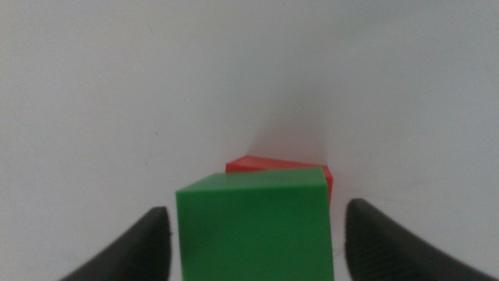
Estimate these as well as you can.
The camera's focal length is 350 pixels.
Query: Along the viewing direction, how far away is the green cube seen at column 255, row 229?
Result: The green cube seen at column 255, row 229 sits about 10.8 cm away.
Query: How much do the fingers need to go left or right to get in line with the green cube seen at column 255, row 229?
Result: 0.2 cm left or so.
